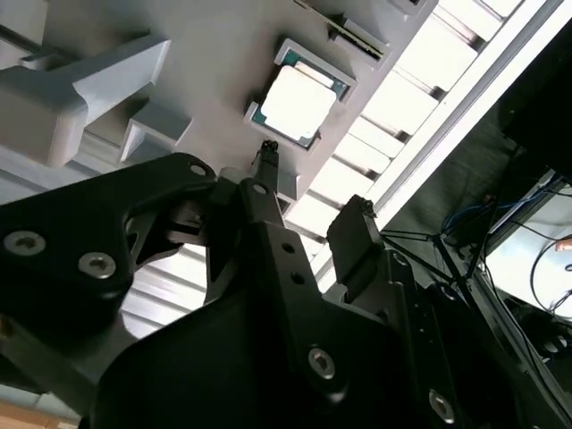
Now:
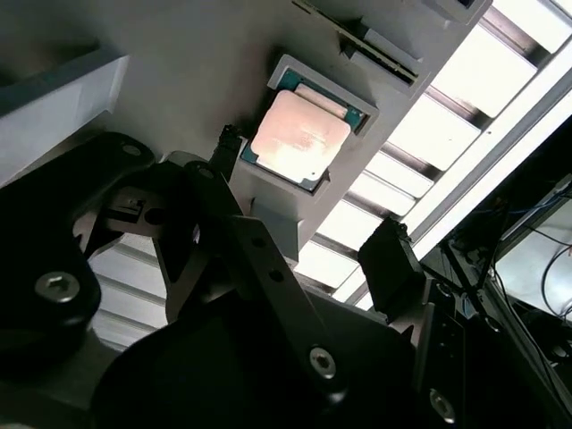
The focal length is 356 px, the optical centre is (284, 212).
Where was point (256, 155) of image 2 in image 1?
[265, 117]
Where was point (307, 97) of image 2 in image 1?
[304, 71]
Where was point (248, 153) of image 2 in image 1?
[258, 115]
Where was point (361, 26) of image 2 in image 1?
[343, 18]
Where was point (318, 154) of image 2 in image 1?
[312, 116]
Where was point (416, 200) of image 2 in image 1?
[390, 160]
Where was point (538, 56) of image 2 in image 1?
[478, 44]
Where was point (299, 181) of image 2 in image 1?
[297, 139]
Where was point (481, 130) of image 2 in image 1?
[438, 101]
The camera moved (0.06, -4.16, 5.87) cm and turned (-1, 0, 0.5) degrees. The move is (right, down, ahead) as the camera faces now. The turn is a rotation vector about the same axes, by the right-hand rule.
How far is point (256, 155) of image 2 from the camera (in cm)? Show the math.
Same point in image 1: (265, 117)
Lens distortion: small
With the camera's turn undone = (265, 117) rotated by (1, 0, -0.5) degrees = (264, 110)
Shift in y = 110 - 155 = -45 px
Pixels from centre = 110 - 212 = -102 px
Depth = (focal length * move down - pixels from centre * move ahead) / shift = (356 * (-4.16) - (-102) * 5.87) / (-45) = (-1480.96 - (-598.74)) / (-45) = -882.22 / (-45) = 19.6 cm
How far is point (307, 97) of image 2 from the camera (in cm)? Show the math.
Same point in image 1: (304, 71)
Lens distortion: small
With the camera's turn undone = (304, 71) rotated by (1, 0, -0.5) degrees = (303, 64)
Shift in y = 64 - 97 = -33 px
Pixels from centre = 64 - 212 = -148 px
Depth = (focal length * move down - pixels from centre * move ahead) / shift = (356 * (-4.16) - (-148) * 5.87) / (-33) = (-1480.96 - (-868.76)) / (-33) = -612.2 / (-33) = 18.6 cm
